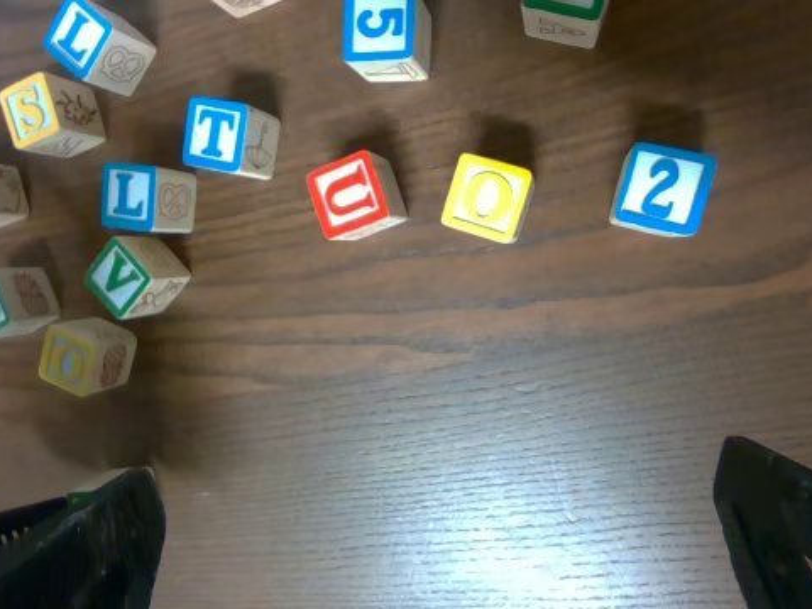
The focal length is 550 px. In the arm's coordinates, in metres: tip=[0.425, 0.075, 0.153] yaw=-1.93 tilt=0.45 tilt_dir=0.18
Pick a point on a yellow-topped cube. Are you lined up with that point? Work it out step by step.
Yellow-topped cube: at (48, 104)
Spot straight below the gripper: (508, 363)
Error right in the image ≈ -0.218 m
Error up in the image ≈ 0.121 m
Image right, in the arm's axes = (cos(yaw), sin(yaw)) = (cos(-1.93), sin(-1.93)) = (-0.352, -0.936)
Image up, in the arm's axes = (-sin(yaw), cos(yaw)) = (0.936, -0.352)
Move = error right × image right + error up × image up = -0.218 × (-0.352, -0.936) + 0.121 × (0.936, -0.352) = (0.190, 0.161) m
New position = tip + move = (0.425, 0.075) + (0.190, 0.161) = (0.615, 0.236) m
Length of the move = √(0.190² + 0.161²) = 0.249 m
Lined up (within 0.02 m)? 0.249 ≥ 0.02, so no
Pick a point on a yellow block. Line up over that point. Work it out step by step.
Yellow block: at (491, 185)
Spot straight below the gripper: (508, 363)
Error right in the image ≈ -0.004 m
Error up in the image ≈ 0.075 m
Image right, in the arm's axes = (cos(yaw), sin(yaw)) = (cos(-1.93), sin(-1.93)) = (-0.352, -0.936)
Image up, in the arm's axes = (-sin(yaw), cos(yaw)) = (0.936, -0.352)
Move = error right × image right + error up × image up = -0.004 × (-0.352, -0.936) + 0.075 × (0.936, -0.352) = (0.072, -0.023) m
New position = tip + move = (0.425, 0.075) + (0.072, -0.023) = (0.497, 0.052) m
Length of the move = √(0.072² + (-0.023)²) = 0.076 m
Already lined up (within 0.02 m)? 0.076 ≥ 0.02, so no
